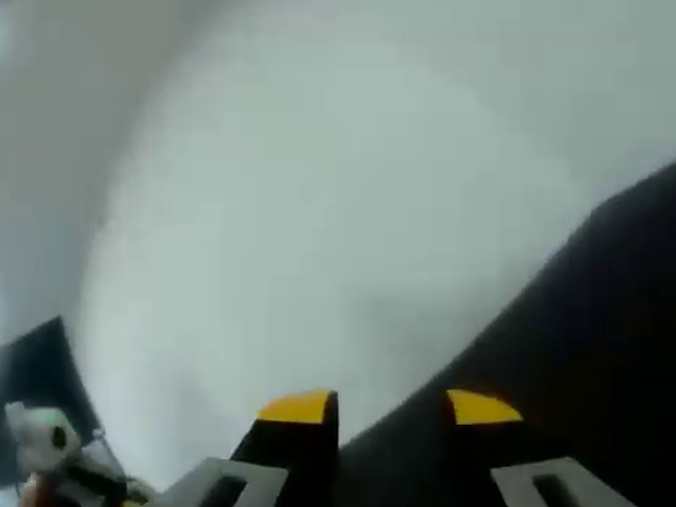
Question: I'd like the distance from the camera to the point at (298,33). Round it. Reply in plain English.
Answer: Somewhere near 79 centimeters.

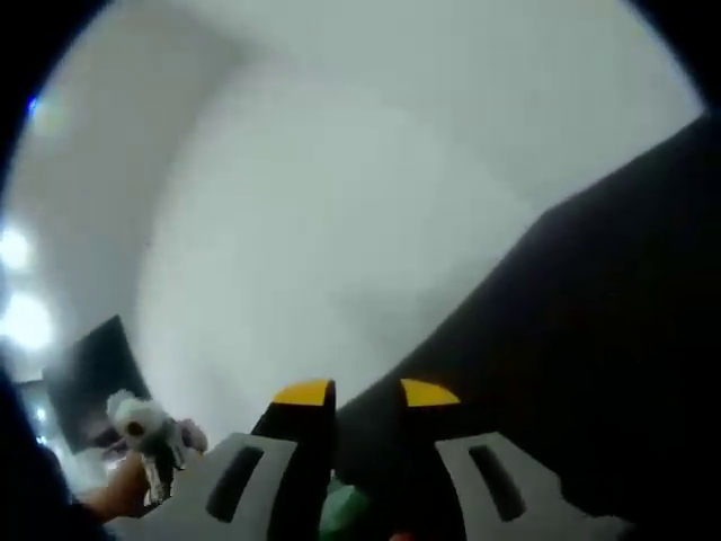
Question: I'd like the distance from the camera to the point at (314,283). Round it. Reply in plain English.
Answer: Somewhere near 71 centimeters.

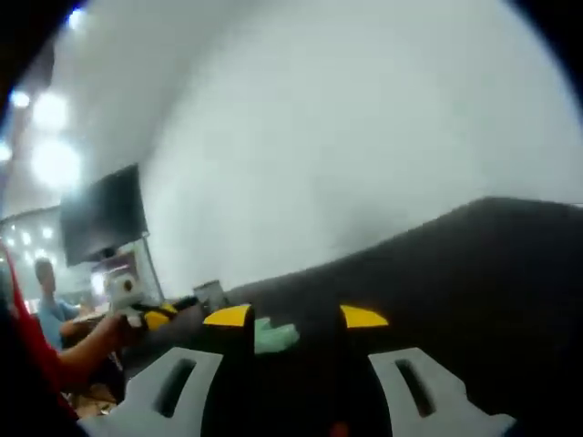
Question: I'd like the distance from the camera to the point at (311,335). Round it. Reply in plain English.
Answer: Somewhere near 21 centimeters.

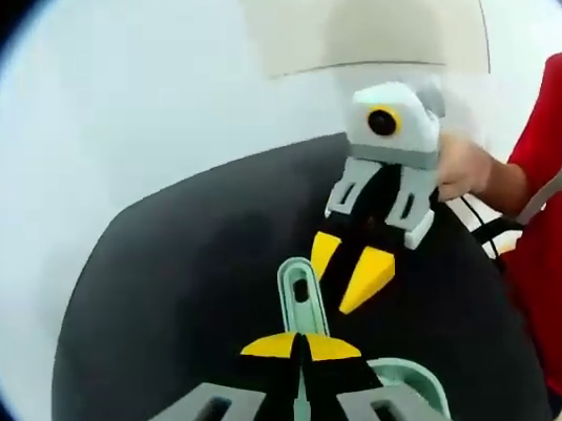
Question: I'd like the distance from the camera to the black tabletop @ (169,288). Round it. Reply in plain English.
Answer: Somewhere near 24 centimeters.

